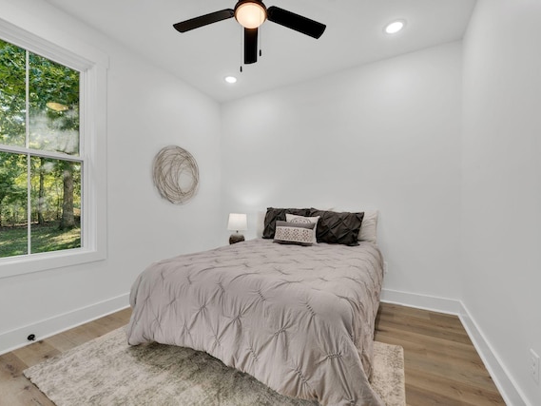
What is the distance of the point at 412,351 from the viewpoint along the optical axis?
198 centimetres

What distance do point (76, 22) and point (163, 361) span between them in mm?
3008

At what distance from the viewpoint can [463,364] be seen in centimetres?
182

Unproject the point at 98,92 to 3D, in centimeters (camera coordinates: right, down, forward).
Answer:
(-169, -108, 259)

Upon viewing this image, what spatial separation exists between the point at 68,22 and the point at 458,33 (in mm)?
3715

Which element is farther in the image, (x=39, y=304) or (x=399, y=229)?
(x=399, y=229)

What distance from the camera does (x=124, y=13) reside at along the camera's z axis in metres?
2.38

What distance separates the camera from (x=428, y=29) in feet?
8.57

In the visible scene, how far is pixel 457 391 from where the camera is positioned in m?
1.56

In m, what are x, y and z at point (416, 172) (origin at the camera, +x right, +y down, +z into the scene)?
(1.61, -0.33, 2.94)

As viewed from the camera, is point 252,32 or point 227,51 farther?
point 227,51

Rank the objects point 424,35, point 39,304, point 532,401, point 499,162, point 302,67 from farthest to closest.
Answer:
point 302,67, point 424,35, point 39,304, point 499,162, point 532,401

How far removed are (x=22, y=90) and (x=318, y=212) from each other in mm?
3019

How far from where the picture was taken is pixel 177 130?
11.5 ft

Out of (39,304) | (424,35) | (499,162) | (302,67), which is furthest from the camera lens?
(302,67)

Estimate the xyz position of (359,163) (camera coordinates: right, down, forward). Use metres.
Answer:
(1.09, -0.49, 3.25)

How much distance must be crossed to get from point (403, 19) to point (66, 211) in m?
3.63

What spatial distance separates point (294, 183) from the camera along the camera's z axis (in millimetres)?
3684

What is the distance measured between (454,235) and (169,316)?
9.19 feet

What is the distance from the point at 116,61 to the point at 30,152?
128cm

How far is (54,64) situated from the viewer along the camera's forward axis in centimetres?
240

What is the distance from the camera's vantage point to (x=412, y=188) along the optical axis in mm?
2957

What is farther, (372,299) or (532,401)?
(372,299)
